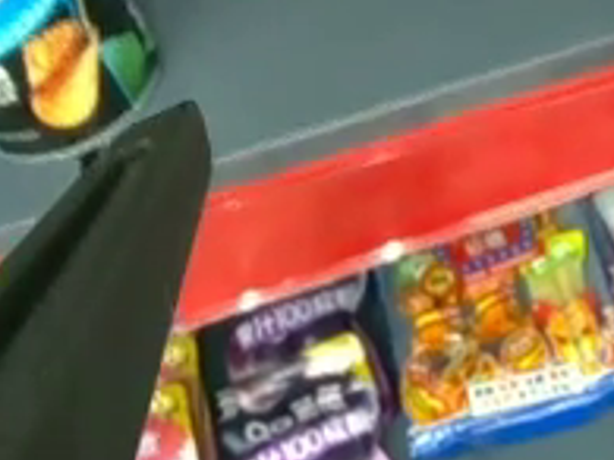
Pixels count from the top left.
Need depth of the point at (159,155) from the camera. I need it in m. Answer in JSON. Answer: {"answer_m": 0.121}
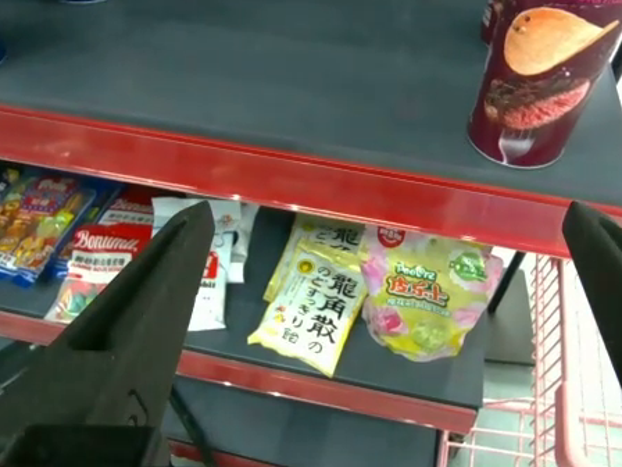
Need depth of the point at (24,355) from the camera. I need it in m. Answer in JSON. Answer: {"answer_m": 1.069}
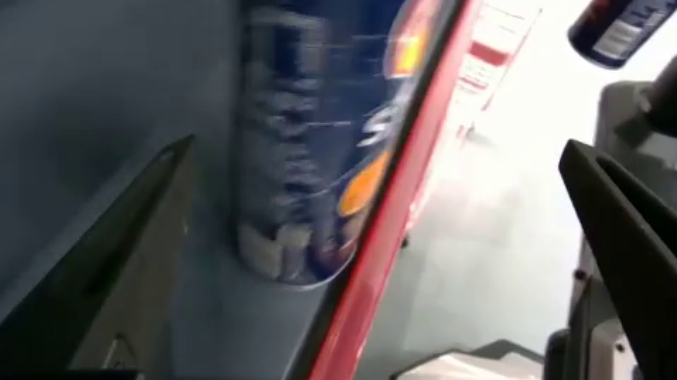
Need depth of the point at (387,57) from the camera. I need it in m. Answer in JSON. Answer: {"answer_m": 0.143}
